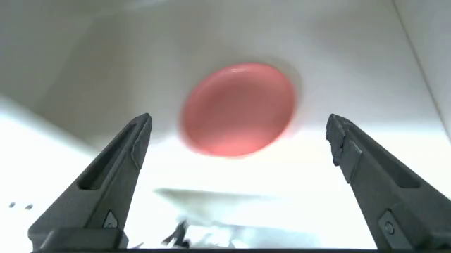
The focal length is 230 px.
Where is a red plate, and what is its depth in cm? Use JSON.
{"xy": [239, 109], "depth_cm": 32.9}
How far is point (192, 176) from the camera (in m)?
0.308
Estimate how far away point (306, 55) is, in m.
0.335
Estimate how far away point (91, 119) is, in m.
0.440
